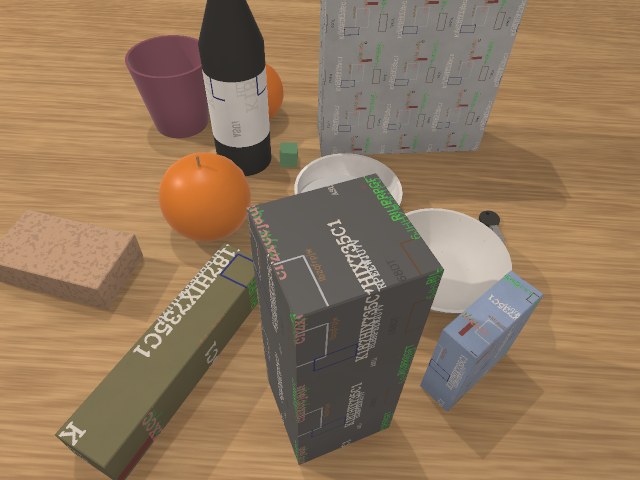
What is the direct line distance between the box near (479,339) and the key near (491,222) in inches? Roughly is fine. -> 8 inches.
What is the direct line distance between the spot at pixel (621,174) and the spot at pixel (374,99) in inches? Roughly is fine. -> 12 inches.
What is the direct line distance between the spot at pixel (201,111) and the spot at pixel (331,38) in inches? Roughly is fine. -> 7 inches.
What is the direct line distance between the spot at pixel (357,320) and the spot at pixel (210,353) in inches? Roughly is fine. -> 8 inches.
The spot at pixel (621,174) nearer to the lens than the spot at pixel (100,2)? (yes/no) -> Yes.
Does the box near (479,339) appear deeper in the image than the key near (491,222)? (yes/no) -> No.
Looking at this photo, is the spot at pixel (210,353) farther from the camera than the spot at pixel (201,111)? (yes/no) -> No.
